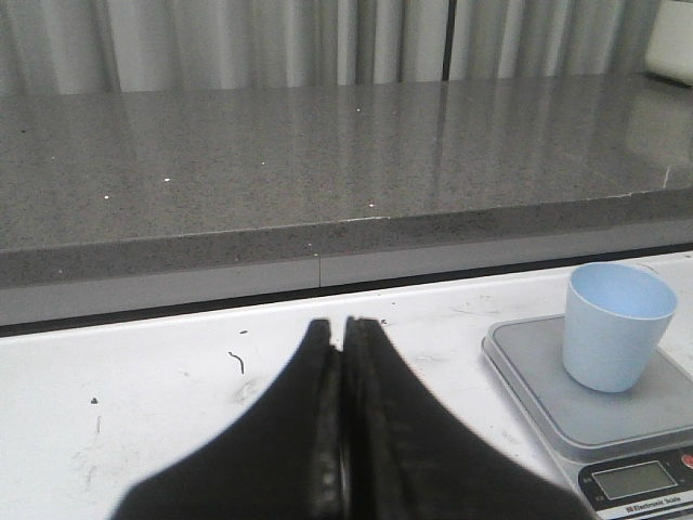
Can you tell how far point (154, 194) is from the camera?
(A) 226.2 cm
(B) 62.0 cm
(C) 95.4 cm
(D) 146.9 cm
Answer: (B)
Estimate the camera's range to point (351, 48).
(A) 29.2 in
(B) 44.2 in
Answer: (B)
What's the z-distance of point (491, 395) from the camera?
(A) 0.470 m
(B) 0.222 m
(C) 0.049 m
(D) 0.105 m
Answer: (A)
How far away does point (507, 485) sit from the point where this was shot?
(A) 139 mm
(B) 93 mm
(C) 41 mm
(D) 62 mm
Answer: (D)
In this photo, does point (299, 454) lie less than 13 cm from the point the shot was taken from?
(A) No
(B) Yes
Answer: (B)
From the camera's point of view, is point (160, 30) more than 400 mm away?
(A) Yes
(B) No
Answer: (A)
